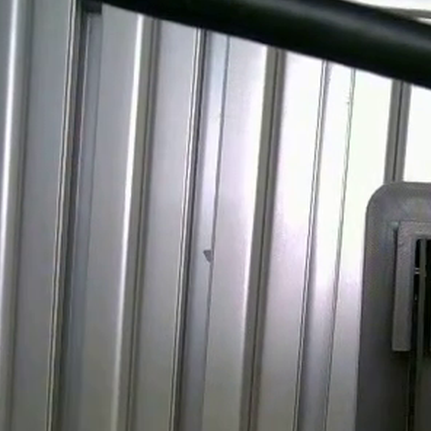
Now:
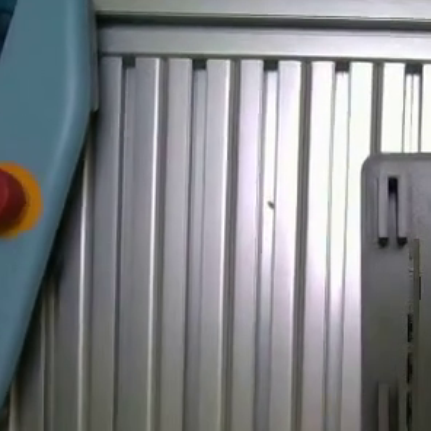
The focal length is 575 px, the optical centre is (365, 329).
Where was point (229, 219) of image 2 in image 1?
[132, 278]
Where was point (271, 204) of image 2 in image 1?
[207, 253]
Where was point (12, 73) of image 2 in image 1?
out of view
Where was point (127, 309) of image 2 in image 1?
out of view
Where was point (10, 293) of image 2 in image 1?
out of view
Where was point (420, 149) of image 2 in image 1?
out of view
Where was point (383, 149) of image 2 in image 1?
[408, 171]
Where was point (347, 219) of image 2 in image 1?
[337, 291]
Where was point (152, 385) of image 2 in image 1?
out of view
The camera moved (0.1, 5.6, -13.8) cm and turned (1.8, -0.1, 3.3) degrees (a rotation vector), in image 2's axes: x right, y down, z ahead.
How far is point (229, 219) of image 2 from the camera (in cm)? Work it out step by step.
In image 1: (132, 278)
Lens distortion: small
Without the rotation = (132, 278) rotated by (-1.8, 0.1, -3.3) degrees = (132, 310)
Disparity in x = 132 - 229 = -97 px
Pixels from centre = 132 - 365 = -233 px
Depth = (focal length · move right - pixels from centre · move ahead) / disparity = (575 · 0.1 - (-233) · (-13.8)) / (-97) = (57.5 - 3215.4) / (-97) = -3157.9 / (-97) = 32.6 cm
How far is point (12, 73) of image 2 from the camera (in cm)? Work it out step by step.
In image 1: out of view, so can't triangulate
Estimated depth ≈ 28.4 cm
